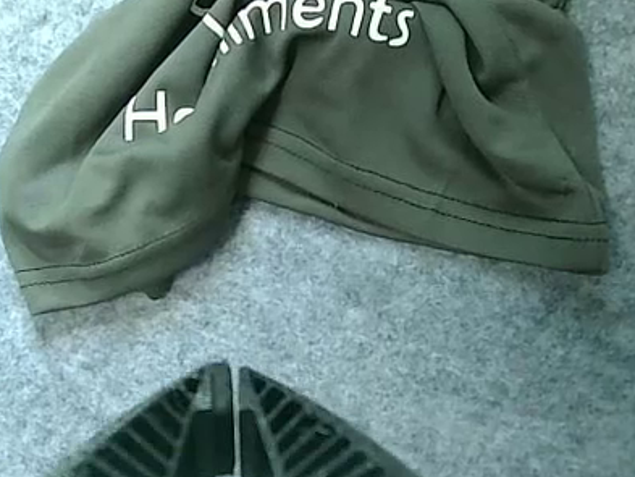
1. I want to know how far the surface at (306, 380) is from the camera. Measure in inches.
11.2 inches.
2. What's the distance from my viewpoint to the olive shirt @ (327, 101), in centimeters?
27.2 centimeters.
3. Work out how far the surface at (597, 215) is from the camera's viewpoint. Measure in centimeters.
26.3 centimeters.
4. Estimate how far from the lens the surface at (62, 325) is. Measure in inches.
11.7 inches.
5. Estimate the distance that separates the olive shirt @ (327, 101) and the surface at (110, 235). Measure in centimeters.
9.5 centimeters.
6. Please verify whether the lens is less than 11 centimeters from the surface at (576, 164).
No.
